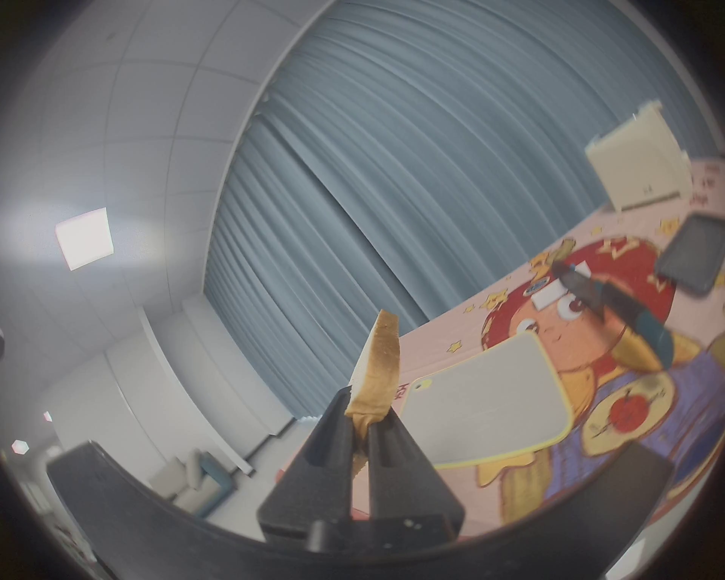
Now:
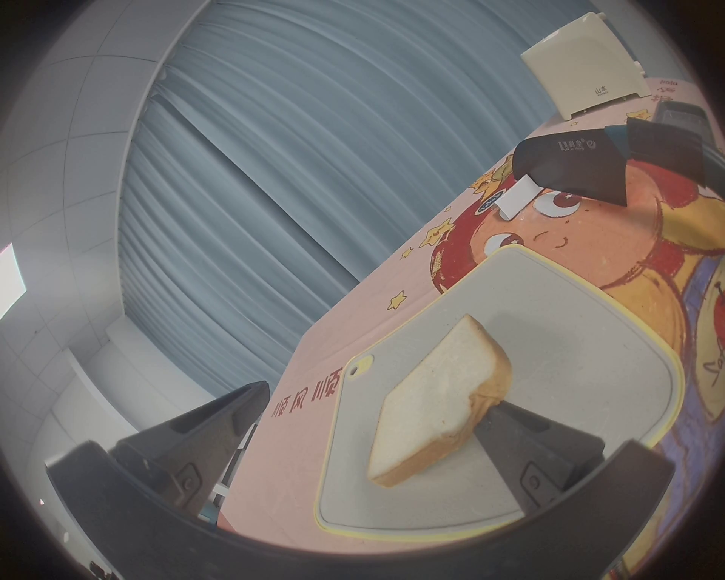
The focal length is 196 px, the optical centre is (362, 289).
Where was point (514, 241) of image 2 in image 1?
[534, 328]
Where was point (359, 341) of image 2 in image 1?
[424, 368]
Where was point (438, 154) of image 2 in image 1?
[512, 210]
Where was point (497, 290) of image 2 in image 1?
[511, 358]
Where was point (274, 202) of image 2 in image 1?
[363, 234]
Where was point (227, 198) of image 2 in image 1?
[322, 222]
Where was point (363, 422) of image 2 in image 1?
[420, 415]
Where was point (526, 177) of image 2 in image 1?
[558, 280]
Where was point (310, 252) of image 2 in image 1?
[387, 281]
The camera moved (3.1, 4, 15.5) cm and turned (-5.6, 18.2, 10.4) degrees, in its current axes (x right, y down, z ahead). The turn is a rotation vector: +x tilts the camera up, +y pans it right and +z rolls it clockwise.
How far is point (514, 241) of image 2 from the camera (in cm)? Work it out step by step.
In image 1: (534, 328)
Lens distortion: too large to triangulate
Depth by eye ~ 16.6 cm
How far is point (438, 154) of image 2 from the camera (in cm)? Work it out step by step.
In image 1: (512, 210)
Lens distortion: too large to triangulate
Depth by eye ~ 73.1 cm
